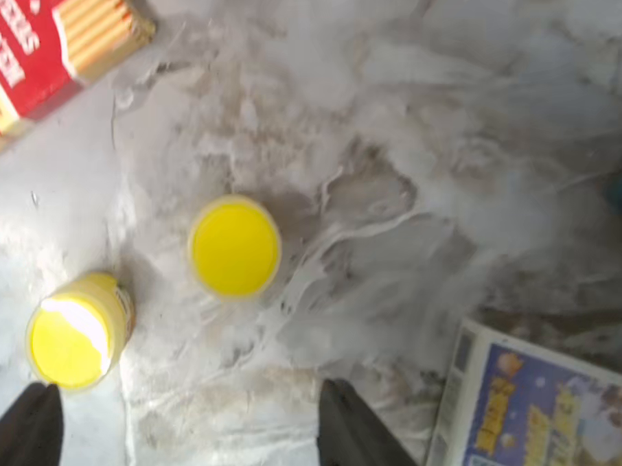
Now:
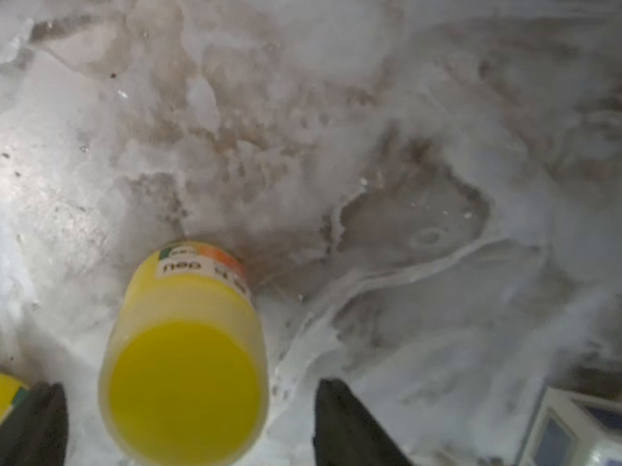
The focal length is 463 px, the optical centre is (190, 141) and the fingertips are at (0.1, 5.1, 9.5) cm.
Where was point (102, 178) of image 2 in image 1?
[186, 154]
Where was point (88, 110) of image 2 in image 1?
[183, 113]
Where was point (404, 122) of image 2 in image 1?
[363, 135]
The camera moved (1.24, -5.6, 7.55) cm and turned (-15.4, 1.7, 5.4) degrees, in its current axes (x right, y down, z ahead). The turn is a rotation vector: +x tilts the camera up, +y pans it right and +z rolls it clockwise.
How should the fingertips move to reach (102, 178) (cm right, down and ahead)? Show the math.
Match in image 1: (186, 154)
Lens distortion: small
Corrected for the turn = (186, 154) rotated by (15.4, -1.7, -5.4) degrees = (167, 28)
Disparity in y = 28 - 178 = -150 px
Pixels from centre = 28 - 141 = -113 px
Depth = (focal length * move down - pixels from centre * move ahead) / disparity = (463 * (-5.6) - (-113) * 7.55) / (-150) = (-2592.8 - (-853.15)) / (-150) = -1739.65 / (-150) = 11.6 cm
Right of the camera = (x - centre x) * depth / focal length = (102 - 190) * 11.6 / 463 = -2.2 cm
Down from the camera = (y - centre y) * depth / focal length = (178 - 141) * 11.6 / 463 = 0.9 cm
Offset = (right, down, depth) - fingertips = (-2.2, 0.9, 11.6) - (0.1, 5.1, 9.5) = (-2.3, -4.2, 2.1) cm
Would closing now pinch that exact spot? no
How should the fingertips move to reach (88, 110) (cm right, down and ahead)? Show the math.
Match in image 1: (183, 113)
Lens distortion: small
Corrected for the turn = (183, 113) rotated by (15.4, -1.7, -5.4) degrees = (160, -16)
Disparity in y = -16 - 110 = -126 px
Pixels from centre = -16 - 141 = -157 px
Depth = (focal length * move down - pixels from centre * move ahead) / disparity = (463 * (-5.6) - (-157) * 7.55) / (-126) = (-2592.8 - (-1185.35)) / (-126) = -1407.45 / (-126) = 11.2 cm
Right of the camera = (x - centre x) * depth / focal length = (88 - 190) * 11.2 / 463 = -2.5 cm
Down from the camera = (y - centre y) * depth / focal length = (110 - 141) * 11.2 / 463 = -0.7 cm
Offset = (right, down, depth) - fingertips = (-2.5, -0.7, 11.2) - (0.1, 5.1, 9.5) = (-2.6, -5.8, 1.7) cm
Would closing now pinch that exact spot? no
